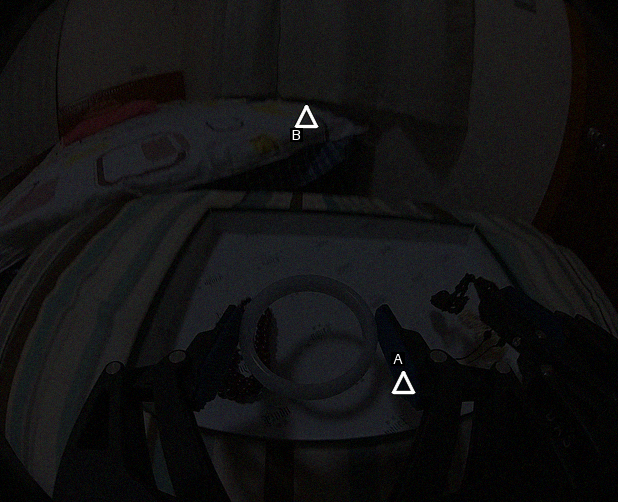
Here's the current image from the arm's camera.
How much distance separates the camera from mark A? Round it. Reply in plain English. Close to 7 cm.
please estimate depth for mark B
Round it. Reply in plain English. 73 cm or so.
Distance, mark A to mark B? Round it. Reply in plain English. Somewhere around 83 cm.
